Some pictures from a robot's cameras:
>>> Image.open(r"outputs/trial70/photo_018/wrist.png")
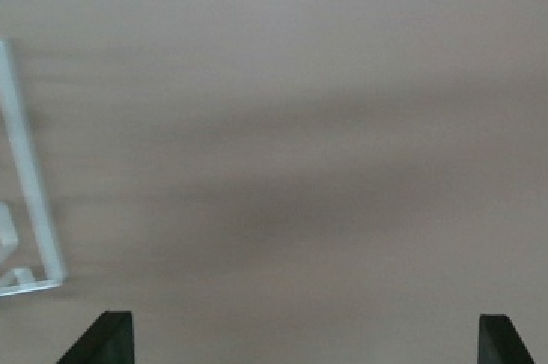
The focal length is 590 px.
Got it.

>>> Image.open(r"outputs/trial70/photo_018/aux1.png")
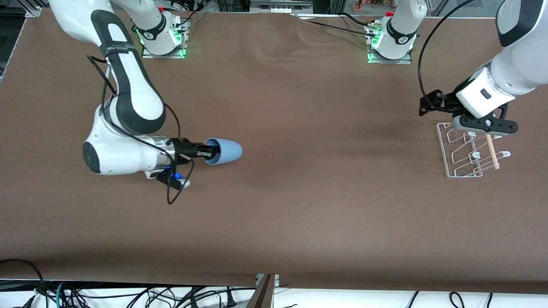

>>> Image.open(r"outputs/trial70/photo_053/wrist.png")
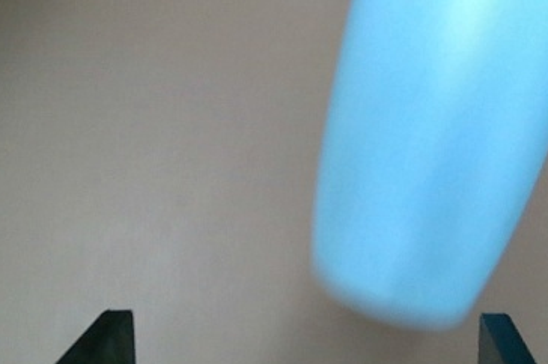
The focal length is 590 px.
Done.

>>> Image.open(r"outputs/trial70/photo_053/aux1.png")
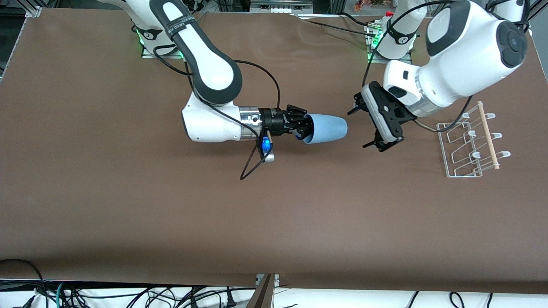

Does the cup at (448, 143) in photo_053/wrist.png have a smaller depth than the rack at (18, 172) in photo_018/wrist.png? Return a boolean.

true

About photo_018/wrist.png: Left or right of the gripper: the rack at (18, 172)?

left

